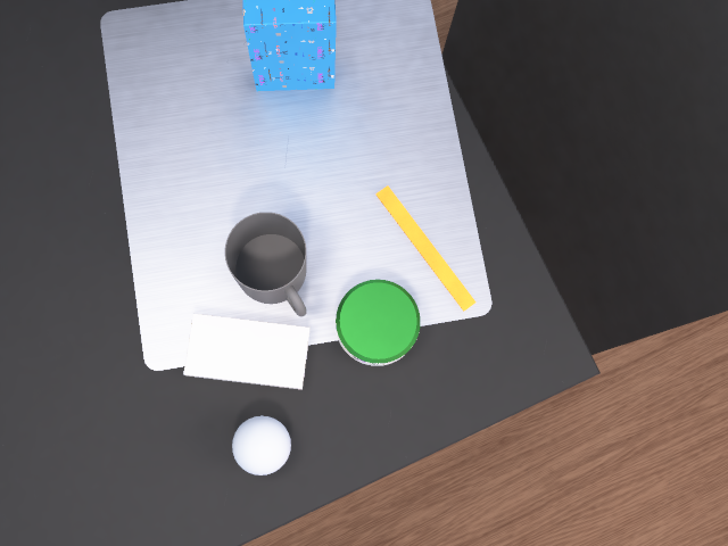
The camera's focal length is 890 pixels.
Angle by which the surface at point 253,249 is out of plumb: 89°
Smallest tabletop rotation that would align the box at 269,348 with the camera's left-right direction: 7°
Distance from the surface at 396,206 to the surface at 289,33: 216 mm
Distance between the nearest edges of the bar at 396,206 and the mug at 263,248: 100 mm
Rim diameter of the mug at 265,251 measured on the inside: 75 mm
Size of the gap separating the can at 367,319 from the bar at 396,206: 40 mm
